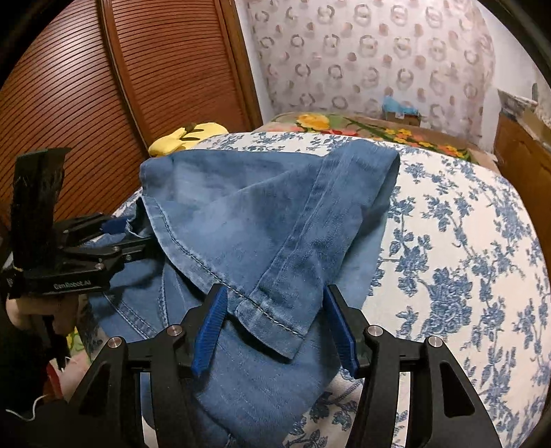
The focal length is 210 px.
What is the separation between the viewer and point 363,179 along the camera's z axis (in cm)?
14.0

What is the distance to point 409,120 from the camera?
51.25 inches

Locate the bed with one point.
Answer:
[450, 240]

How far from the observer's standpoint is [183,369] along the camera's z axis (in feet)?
0.191

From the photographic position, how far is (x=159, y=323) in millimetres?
122

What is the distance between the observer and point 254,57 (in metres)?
1.670

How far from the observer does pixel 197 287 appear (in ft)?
0.440

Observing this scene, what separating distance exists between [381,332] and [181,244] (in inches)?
5.49

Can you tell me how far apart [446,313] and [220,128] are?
91.5 cm

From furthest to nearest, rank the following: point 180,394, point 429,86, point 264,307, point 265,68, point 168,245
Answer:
1. point 265,68
2. point 429,86
3. point 168,245
4. point 264,307
5. point 180,394

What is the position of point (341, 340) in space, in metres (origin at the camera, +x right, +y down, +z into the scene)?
(0.028, 0.048, 0.078)

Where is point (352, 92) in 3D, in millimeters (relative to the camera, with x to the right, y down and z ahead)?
(674, -1168, 1558)

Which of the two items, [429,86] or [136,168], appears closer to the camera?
[136,168]

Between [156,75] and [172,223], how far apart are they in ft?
2.929

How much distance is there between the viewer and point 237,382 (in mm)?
87

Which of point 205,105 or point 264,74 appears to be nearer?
point 205,105

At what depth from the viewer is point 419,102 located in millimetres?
1309

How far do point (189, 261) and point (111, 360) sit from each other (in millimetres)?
92
